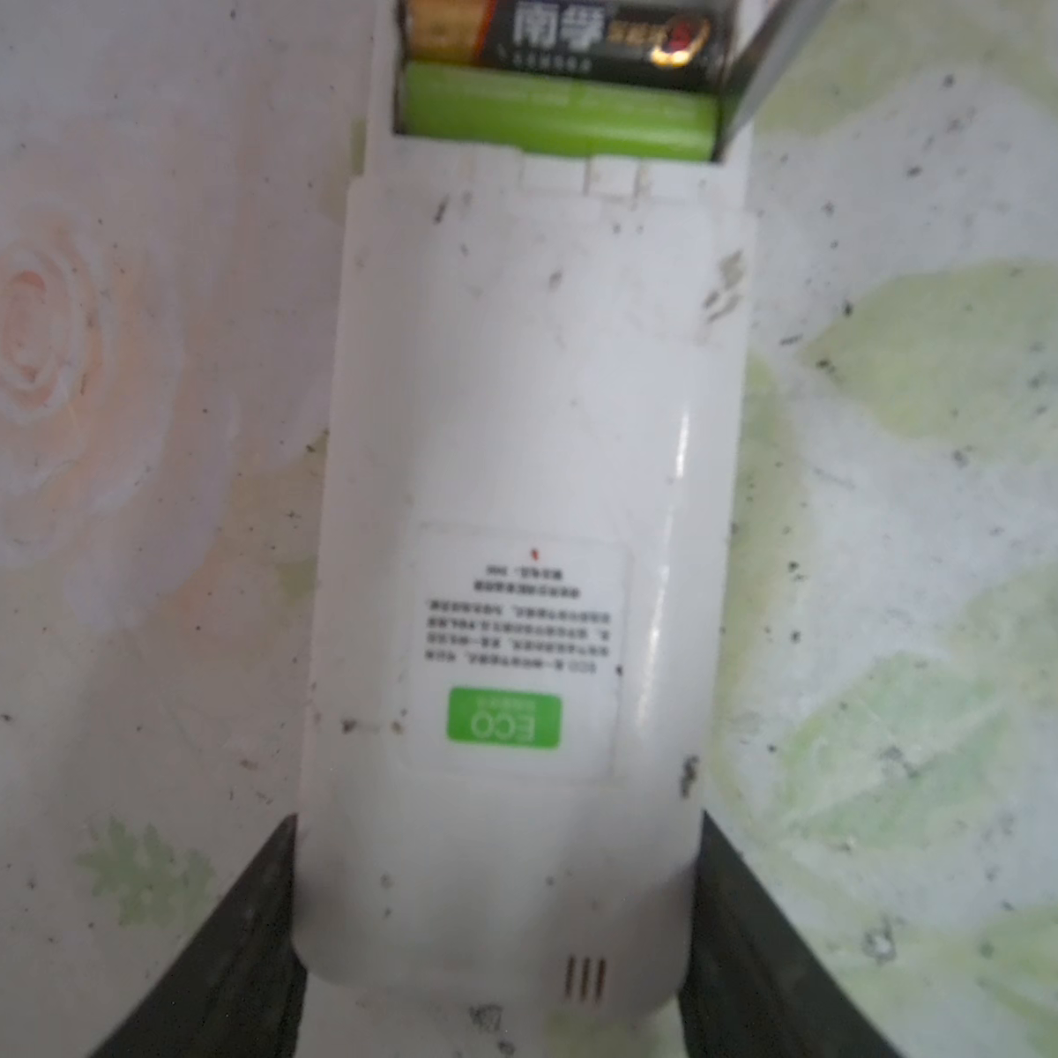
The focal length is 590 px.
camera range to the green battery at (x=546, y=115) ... 78mm.
